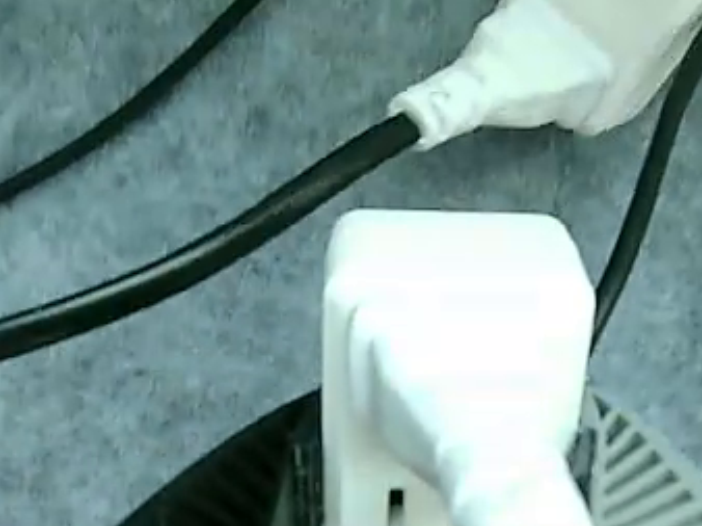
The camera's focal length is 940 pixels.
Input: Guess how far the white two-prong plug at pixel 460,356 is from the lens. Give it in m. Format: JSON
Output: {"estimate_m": 0.108}
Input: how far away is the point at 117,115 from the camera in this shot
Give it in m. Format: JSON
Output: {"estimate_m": 0.181}
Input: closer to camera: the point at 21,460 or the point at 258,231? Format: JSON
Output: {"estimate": "point at 258,231"}
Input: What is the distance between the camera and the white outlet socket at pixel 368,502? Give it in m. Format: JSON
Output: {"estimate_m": 0.120}
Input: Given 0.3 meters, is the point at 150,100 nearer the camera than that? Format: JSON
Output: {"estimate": true}
